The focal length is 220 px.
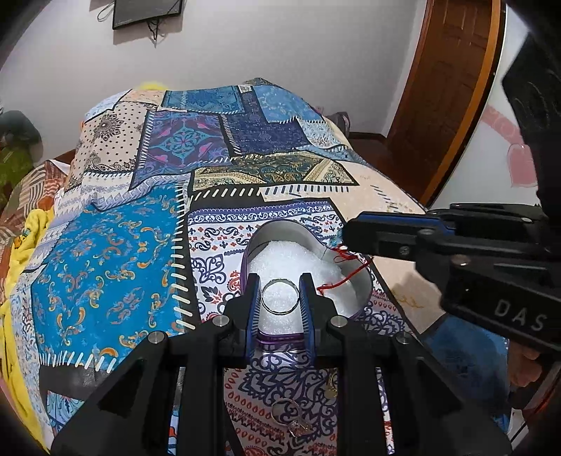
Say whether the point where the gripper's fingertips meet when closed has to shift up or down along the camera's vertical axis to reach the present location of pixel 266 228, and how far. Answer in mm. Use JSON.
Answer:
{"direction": "up", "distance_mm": 33}

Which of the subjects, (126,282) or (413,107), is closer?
(126,282)

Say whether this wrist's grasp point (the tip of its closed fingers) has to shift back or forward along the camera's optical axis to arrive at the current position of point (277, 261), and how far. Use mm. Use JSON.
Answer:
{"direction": "forward", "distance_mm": 33}

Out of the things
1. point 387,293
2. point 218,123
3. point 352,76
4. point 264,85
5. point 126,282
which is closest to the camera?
point 126,282

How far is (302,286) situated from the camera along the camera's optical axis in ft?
0.361

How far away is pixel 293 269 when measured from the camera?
160 millimetres

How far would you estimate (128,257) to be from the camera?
0.562 ft

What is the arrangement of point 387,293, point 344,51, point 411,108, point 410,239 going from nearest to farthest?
point 410,239 → point 387,293 → point 344,51 → point 411,108

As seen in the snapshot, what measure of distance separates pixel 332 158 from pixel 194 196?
0.258 meters

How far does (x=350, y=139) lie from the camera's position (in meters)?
1.829

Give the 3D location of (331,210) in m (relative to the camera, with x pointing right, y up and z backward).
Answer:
(0.059, 0.018, -0.247)

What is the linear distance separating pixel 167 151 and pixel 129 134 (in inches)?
4.81

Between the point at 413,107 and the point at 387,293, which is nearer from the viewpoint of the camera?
the point at 387,293

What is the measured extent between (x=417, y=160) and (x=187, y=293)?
1.970 meters

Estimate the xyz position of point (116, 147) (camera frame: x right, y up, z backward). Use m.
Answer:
(-0.351, 0.168, -0.339)

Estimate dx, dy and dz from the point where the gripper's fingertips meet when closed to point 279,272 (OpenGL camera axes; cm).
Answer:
(-0.1, 0.1, -2.5)

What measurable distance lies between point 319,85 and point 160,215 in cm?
157.3

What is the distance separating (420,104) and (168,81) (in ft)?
6.289

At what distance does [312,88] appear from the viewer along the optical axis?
1339 millimetres

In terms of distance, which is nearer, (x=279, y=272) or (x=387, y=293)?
(x=279, y=272)

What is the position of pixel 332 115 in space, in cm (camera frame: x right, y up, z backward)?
(38.3, 82.4, -143.9)

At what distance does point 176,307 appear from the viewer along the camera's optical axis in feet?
0.455

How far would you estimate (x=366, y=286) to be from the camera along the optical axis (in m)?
0.147

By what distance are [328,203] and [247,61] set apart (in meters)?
1.281

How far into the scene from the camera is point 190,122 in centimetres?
43.8

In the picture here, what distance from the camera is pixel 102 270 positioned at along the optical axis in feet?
0.475

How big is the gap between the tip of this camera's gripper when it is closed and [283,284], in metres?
0.018
